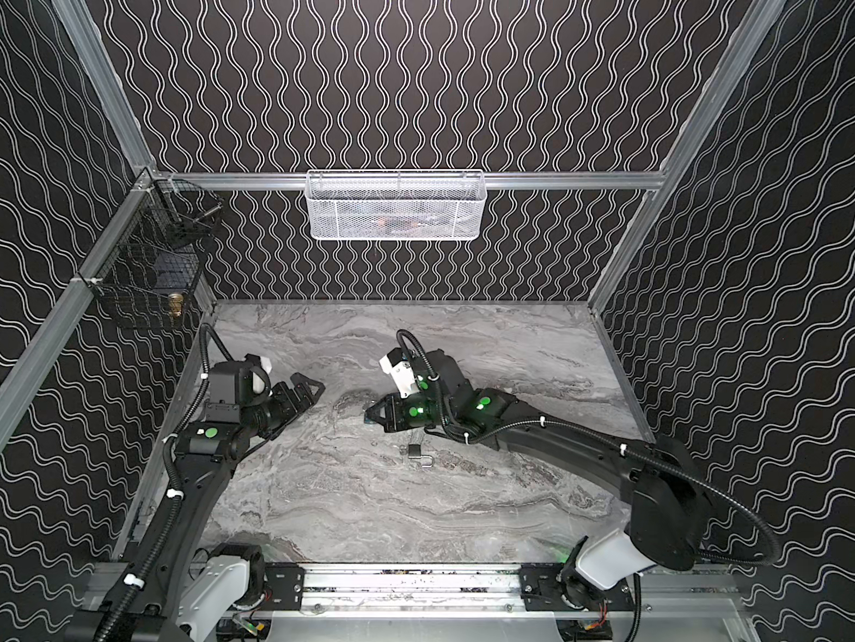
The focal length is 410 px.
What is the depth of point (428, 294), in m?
1.25
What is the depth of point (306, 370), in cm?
107.3
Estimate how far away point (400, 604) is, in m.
0.75
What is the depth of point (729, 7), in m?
0.71
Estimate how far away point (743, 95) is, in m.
0.76
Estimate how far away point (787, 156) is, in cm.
66.1
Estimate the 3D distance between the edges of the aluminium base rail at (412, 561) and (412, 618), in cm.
9.2
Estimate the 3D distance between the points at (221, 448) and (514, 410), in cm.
40.3
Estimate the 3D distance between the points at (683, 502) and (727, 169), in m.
0.71
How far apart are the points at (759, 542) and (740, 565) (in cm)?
7.8
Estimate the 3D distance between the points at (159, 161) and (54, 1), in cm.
29.3
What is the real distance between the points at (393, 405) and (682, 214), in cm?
79.0
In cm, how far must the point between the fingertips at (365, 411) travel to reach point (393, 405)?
10.9
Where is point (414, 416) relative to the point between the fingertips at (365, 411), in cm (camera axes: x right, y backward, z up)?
8.6, 10.0, 0.8
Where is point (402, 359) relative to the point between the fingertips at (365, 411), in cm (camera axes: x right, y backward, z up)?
6.7, 5.8, 10.2
